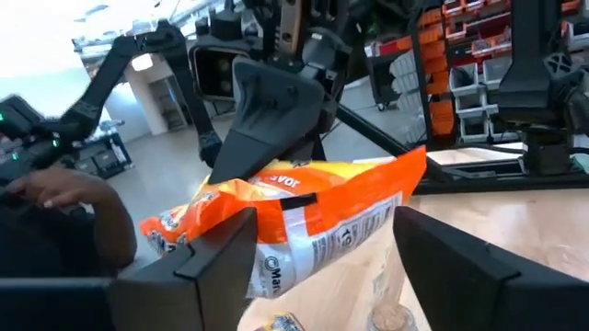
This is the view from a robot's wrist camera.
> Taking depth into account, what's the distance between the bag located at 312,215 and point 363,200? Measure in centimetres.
2.2 cm.
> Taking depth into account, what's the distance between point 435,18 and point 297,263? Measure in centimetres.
227.7 cm.
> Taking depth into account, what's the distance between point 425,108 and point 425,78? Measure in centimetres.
23.1 cm.
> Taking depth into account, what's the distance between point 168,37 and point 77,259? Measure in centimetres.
51.3 cm.
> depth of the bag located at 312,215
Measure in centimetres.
10.9 cm.
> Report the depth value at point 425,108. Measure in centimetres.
226.2 cm.
